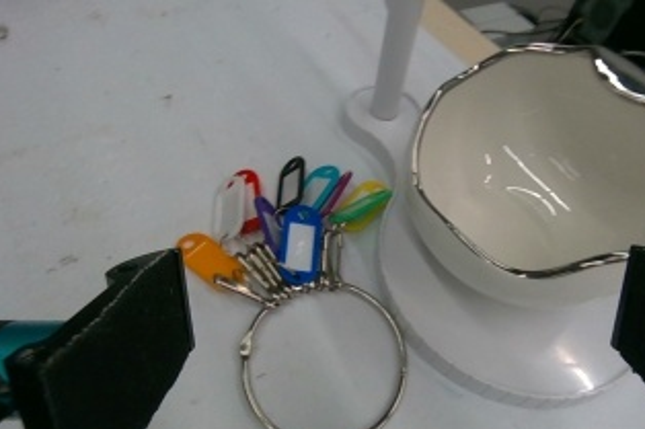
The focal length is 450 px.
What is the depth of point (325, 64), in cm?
36.9
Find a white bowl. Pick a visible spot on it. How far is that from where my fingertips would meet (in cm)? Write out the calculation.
Where the fingertips would meet: pixel (388, 271), depth ≈ 11.2 cm
White bowl: pixel (553, 169), depth ≈ 26.0 cm
Ahead = object depth - fingertip depth = 26.0 - 11.2 = 14.8 cm
Right of the fingertips ≈ 10.8 cm
Down from the fingertips ≈ -5.1 cm
Distance = √(ahead² + right² + down²) = √(14.8² + 10.8² + (-5.1)²) = 19.0 cm
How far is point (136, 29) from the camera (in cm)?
37.2
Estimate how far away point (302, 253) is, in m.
0.25
